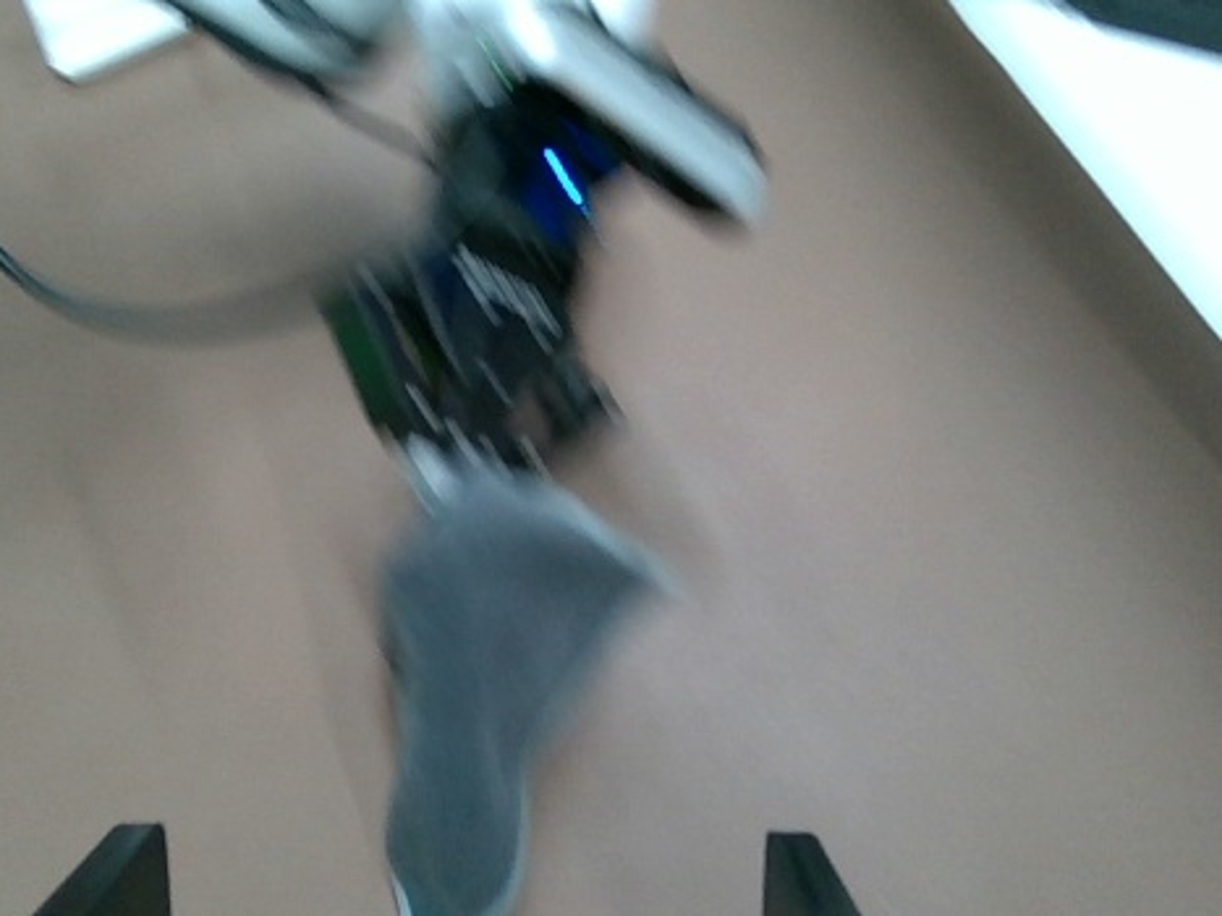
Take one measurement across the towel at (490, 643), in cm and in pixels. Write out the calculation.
Actual span ≈ 21.9 cm
Edge pixels: (390, 861), (561, 491)
Apparent span = √((561 − 390)² + (861 − 491)²) = 408 px
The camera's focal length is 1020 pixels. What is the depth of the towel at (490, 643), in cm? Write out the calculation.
Distance from the camera = focal length × actual span ÷ apparent span = 1020 × 21.9 ÷ 408 = 54.8 cm
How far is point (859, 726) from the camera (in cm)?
55.0
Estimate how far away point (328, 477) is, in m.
0.626
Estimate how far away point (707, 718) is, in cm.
55.7
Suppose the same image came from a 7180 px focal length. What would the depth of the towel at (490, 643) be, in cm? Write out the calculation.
Distance from the camera = focal length × actual span ÷ apparent span = 7180 × 21.9 ÷ 408 = 385.4 cm
